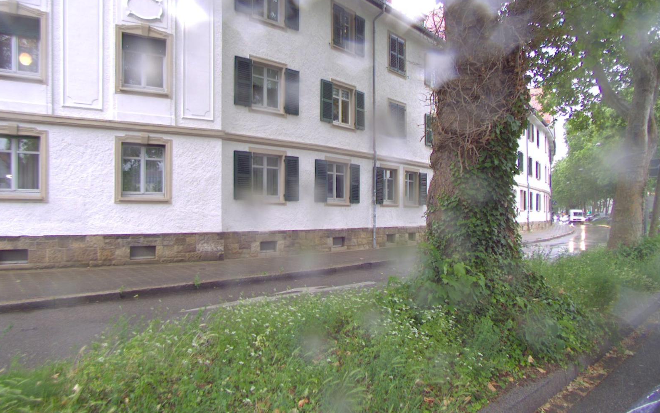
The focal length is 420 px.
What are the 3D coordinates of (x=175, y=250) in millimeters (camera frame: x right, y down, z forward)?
(-4497, 1245, 11867)

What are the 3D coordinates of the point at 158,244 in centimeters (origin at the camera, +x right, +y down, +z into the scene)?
(-491, 105, 1165)

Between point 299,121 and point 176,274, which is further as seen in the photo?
point 299,121

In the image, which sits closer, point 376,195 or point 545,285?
point 545,285

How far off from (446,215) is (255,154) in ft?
32.9

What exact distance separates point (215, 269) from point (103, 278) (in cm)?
261

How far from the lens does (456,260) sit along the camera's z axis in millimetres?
4234

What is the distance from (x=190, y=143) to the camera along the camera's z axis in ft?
39.9

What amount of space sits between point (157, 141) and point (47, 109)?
2791 mm

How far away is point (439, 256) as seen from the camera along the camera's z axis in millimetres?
4883

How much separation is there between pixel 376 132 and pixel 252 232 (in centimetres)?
752

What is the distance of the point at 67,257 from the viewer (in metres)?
10.5

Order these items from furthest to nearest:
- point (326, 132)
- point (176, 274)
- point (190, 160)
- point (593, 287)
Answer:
point (326, 132) > point (190, 160) > point (176, 274) > point (593, 287)

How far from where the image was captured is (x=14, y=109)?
10.0 metres

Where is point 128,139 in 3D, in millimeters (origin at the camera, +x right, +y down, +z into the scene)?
(-5674, -1808, 11367)

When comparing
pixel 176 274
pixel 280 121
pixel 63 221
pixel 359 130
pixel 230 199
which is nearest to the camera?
pixel 176 274

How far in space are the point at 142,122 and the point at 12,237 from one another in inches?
171

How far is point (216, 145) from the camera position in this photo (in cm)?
1253

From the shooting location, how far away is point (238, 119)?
43.7 feet

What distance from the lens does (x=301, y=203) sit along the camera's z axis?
49.2ft

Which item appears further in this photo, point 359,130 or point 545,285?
point 359,130

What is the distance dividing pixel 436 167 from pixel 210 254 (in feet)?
28.9

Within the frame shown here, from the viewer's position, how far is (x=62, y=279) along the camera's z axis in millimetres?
8900
